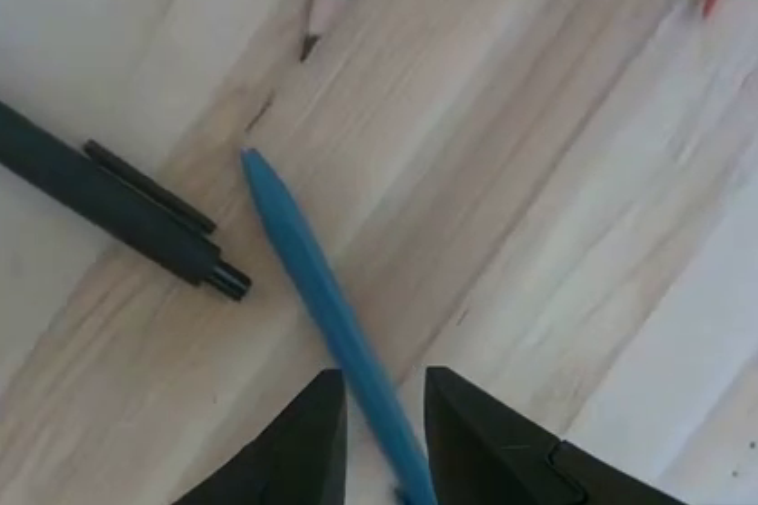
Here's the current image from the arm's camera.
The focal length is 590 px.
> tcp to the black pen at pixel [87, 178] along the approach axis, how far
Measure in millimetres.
16
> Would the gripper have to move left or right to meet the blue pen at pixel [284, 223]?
left
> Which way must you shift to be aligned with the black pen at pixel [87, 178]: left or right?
left
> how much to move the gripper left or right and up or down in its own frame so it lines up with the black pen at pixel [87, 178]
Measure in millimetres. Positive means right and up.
[-57, 36]
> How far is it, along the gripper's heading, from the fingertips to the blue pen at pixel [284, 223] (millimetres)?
28
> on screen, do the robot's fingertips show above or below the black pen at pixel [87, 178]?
below
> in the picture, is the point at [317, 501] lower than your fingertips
yes
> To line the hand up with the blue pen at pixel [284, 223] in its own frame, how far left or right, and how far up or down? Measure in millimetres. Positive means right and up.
[-20, 24]
